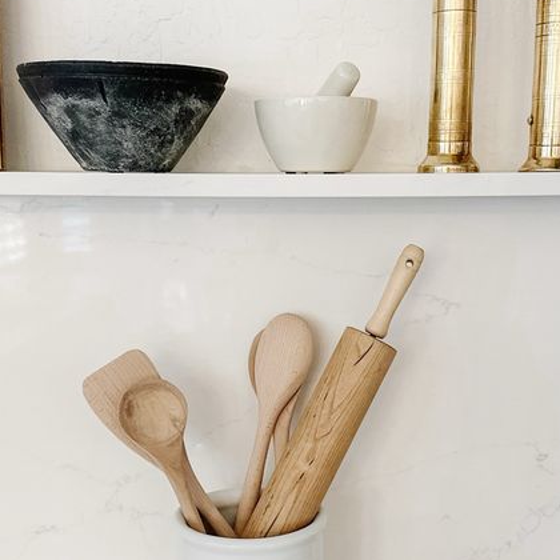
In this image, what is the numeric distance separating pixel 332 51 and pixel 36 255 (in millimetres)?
417

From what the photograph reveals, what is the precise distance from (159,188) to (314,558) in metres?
0.41

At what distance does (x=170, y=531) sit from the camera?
1.01 metres

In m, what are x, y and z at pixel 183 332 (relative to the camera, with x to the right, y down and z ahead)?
(-0.11, 0.06, 0.96)

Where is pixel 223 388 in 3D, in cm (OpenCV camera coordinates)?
(-7, 13, 97)

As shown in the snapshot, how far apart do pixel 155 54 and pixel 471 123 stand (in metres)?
0.36

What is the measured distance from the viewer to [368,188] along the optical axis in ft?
2.61

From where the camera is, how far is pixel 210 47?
35.6 inches

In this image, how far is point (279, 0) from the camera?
2.94 ft

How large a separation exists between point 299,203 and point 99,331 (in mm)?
280

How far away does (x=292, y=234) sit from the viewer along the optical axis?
0.94 meters

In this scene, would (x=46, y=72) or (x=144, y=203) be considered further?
(x=144, y=203)

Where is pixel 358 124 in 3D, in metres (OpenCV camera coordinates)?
(0.08, -0.16, 0.81)

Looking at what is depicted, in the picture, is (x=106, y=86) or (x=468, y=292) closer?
(x=106, y=86)

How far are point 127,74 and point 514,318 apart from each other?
1.69 ft

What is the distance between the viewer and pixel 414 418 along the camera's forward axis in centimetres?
97

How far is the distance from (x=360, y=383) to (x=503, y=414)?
23 centimetres

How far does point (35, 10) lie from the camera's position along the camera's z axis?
2.97 ft

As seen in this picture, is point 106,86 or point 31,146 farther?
point 31,146

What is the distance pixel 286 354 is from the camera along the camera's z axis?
2.94 feet

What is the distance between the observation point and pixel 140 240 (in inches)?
37.2
